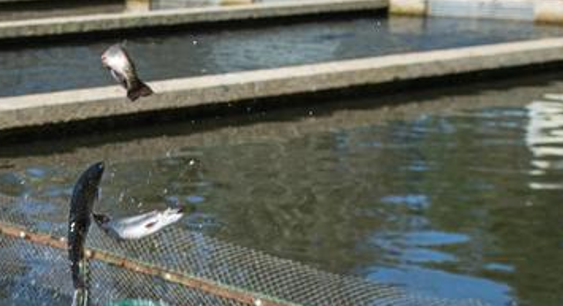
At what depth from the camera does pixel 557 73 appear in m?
15.7

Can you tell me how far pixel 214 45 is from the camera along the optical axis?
64.3ft

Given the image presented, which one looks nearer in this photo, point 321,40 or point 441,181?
point 441,181

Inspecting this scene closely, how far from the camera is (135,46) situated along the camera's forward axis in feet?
63.1

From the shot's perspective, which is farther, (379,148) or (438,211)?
(379,148)

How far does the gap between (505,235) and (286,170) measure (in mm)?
2603

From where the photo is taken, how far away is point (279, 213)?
28.3 feet

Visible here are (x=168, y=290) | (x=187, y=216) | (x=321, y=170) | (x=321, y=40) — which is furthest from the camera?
(x=321, y=40)

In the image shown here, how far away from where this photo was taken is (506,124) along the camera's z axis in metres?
12.2

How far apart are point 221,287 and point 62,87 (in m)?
9.02

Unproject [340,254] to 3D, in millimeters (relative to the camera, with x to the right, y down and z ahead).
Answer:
(388, 670, 7617)

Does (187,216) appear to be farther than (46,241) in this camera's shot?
Yes

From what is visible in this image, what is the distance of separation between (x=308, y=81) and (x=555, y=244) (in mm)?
5551

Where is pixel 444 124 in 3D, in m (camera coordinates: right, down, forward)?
(1.73, -0.30, 12.18)

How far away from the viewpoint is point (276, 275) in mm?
6137

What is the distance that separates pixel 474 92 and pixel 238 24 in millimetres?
8457

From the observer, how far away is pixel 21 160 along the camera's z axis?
10283 millimetres

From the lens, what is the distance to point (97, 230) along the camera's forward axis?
22.9 ft

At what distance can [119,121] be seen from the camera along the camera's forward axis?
1146 centimetres

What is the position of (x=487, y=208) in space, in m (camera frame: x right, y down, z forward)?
(1.56, 0.42, 8.73)

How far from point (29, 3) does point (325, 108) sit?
16.2 m

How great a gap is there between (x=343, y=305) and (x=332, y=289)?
138mm

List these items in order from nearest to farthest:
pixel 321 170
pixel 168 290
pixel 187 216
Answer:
pixel 168 290 < pixel 187 216 < pixel 321 170
